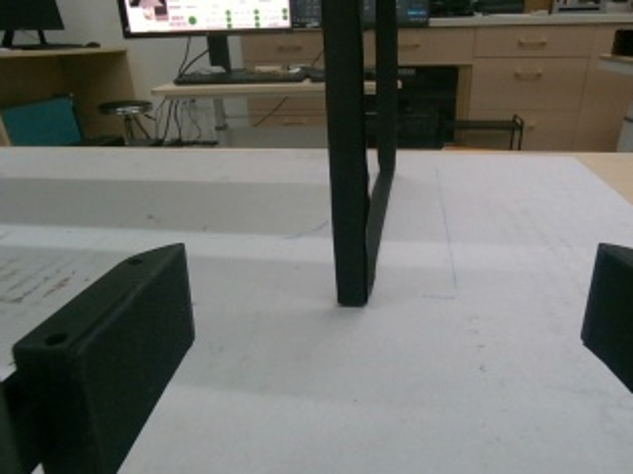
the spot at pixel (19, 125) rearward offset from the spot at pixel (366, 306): 2.039 m.
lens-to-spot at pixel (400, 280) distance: 0.317 m.
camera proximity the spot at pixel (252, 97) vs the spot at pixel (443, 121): The spot at pixel (252, 97).
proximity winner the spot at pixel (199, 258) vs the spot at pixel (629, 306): The spot at pixel (629, 306).
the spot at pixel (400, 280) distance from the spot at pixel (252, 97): 1.148 m.
